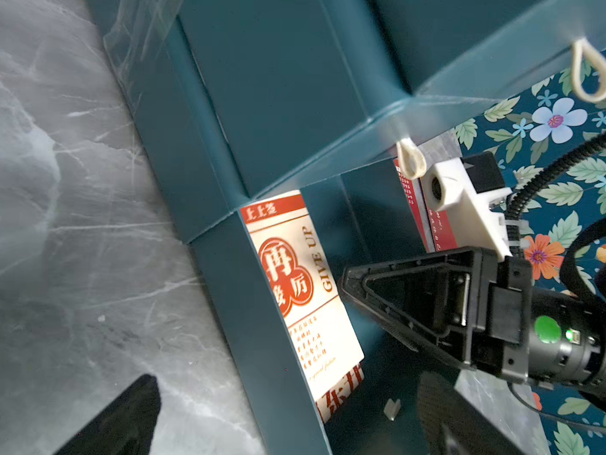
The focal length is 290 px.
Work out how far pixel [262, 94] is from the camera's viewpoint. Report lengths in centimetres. 10.3cm
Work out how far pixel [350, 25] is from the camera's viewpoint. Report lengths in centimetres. 7.7cm
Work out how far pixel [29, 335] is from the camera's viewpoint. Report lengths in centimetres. 12.4cm
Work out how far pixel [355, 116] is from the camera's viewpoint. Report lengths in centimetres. 8.2cm
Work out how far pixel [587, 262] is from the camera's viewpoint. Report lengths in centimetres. 58.7cm
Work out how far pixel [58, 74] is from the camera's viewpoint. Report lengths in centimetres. 15.9cm
